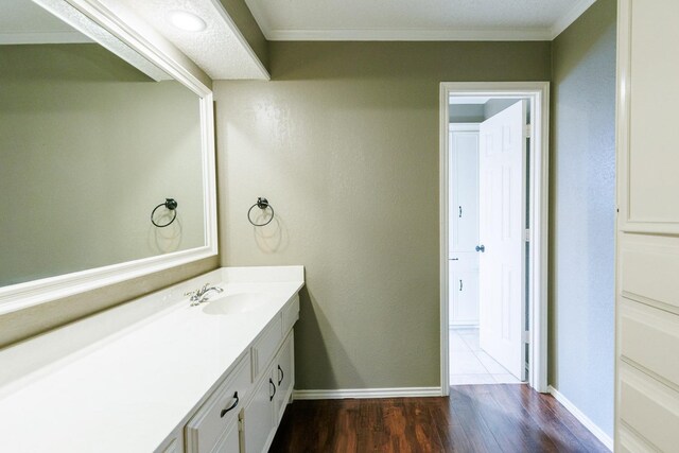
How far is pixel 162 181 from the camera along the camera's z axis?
1.59m

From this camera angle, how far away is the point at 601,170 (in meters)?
1.67

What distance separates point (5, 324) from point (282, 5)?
6.38 feet

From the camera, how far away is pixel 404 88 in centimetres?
204

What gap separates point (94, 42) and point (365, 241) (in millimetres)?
1677

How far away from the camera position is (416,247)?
2080mm

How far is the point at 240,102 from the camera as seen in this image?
6.72 ft

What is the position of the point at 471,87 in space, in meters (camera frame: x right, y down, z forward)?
(0.91, -0.95, 2.05)

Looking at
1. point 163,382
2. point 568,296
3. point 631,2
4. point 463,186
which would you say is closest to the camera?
point 163,382

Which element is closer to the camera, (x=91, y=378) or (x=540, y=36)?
(x=91, y=378)

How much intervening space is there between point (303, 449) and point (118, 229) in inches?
58.8

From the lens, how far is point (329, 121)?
6.73 feet

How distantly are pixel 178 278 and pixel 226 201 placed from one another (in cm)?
64

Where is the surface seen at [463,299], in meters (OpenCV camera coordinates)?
(1.41, 0.83, 3.39)

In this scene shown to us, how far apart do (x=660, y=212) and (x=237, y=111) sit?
217 cm

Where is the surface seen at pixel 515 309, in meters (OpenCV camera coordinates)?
(1.36, 0.64, 2.32)

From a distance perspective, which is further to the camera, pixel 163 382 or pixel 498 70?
pixel 498 70

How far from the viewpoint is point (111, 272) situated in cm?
123

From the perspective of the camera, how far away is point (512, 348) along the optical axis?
2359 mm

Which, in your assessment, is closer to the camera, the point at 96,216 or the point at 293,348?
the point at 96,216

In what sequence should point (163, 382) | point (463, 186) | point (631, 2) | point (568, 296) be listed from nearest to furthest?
point (163, 382) → point (631, 2) → point (568, 296) → point (463, 186)

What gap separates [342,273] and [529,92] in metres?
1.82

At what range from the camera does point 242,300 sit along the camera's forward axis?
1.76 metres
